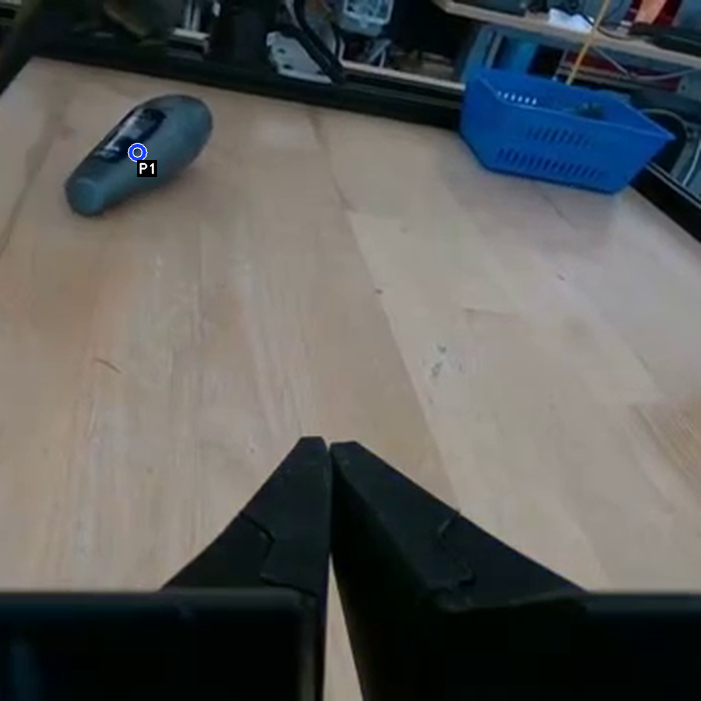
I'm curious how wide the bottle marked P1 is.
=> 0.040 m
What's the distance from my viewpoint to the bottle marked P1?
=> 0.351 m
